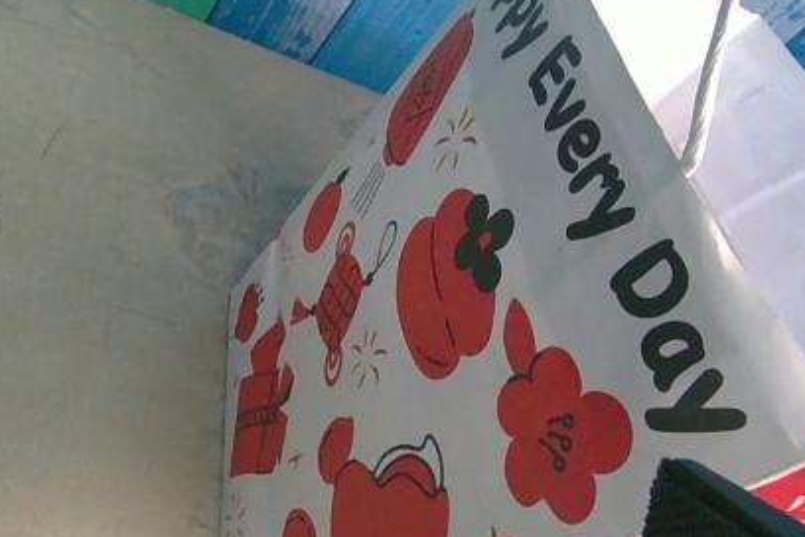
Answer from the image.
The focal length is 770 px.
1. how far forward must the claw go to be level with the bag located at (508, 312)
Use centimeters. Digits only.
10.4
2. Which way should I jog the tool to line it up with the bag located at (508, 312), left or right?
right
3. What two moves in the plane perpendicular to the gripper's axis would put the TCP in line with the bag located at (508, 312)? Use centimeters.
right: 5.7; down: 3.7
